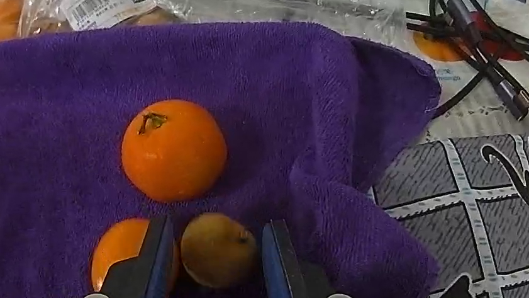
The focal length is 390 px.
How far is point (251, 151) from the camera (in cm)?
16.9
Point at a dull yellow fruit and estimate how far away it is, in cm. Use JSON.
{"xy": [219, 254], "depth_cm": 12.5}
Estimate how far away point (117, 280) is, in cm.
8.9
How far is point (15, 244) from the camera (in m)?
0.163
